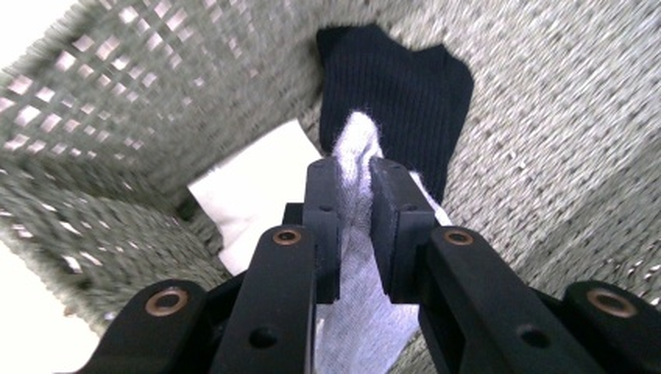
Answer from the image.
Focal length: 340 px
In terms of distance to the camera, between the spot at x=574, y=200 and the spot at x=470, y=279 the larger belongs to the spot at x=574, y=200.
Between the spot at x=470, y=279 and the spot at x=574, y=200, the distance is 0.20 m.
The camera sees the spot at x=77, y=17 at a depth of 0.11 m.
In the real scene, the spot at x=175, y=131 and the spot at x=429, y=86 are separated by 0.15 m, point to point.
The distance separating the spot at x=454, y=89 and the spot at x=314, y=19 is roughly 0.10 m.
The distance between the lens and the spot at x=454, y=89 is 0.20 m.
Along the camera's viewing axis, the spot at x=429, y=86 is 0.19 m out.
The depth of the spot at x=314, y=19 is 0.21 m.
